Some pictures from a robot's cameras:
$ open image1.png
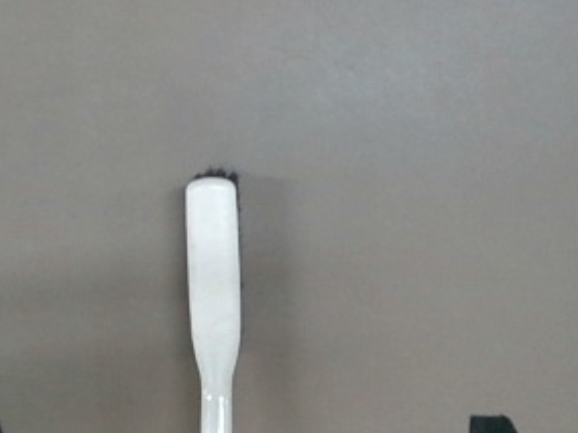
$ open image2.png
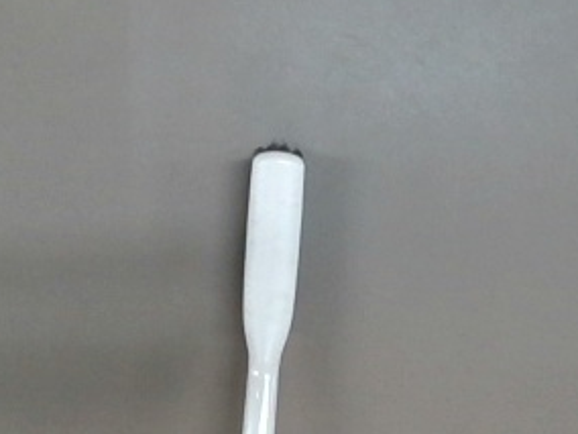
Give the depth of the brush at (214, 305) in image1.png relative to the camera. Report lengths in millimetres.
603 mm
